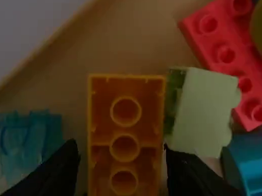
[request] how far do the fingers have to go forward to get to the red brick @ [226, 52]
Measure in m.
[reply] In the gripper's forward direction, the gap from the tips to the red brick @ [226, 52] measures 0.019 metres.
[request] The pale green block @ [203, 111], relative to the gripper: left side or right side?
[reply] In the photo, the pale green block @ [203, 111] is found to the right of the gripper.
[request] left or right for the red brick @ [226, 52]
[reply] The side of the gripper that the red brick @ [226, 52] is on is the right.
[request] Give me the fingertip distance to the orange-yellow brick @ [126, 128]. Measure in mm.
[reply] The gap from the gripper tips to the orange-yellow brick @ [126, 128] is around 19 millimetres.
